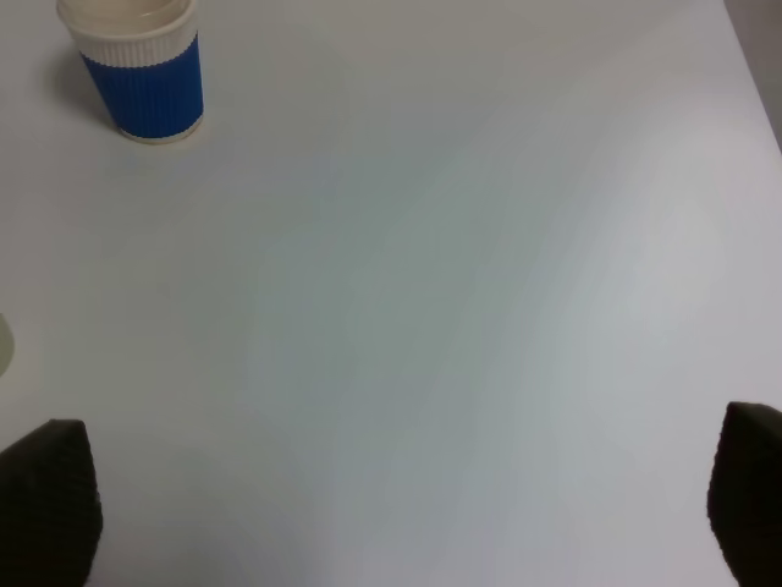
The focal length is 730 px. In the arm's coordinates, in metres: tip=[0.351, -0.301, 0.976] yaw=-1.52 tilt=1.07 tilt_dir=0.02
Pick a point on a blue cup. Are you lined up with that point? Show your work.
Blue cup: at (136, 67)
Going straight down, the gripper lands: below the image
Gap right in the image ≈ -0.137 m
Gap up in the image ≈ 0.310 m
Image right, in the arm's axes = (cos(yaw), sin(yaw)) = (cos(-1.52), sin(-1.52)) = (0.051, -0.999)
Image up, in the arm's axes = (-sin(yaw), cos(yaw)) = (0.999, 0.051)
Move = gap right * image right + gap up * image up = -0.137 * (0.051, -0.999) + 0.310 * (0.999, 0.051) = (0.303, 0.153) m
Goal = tip + move = (0.351, -0.301) + (0.303, 0.153) = (0.654, -0.148) m
Distance to move = sqrt(0.303^2 + 0.153^2) = 0.339 m
Lined up (within 0.02 m)? 0.339 >= 0.02, so no
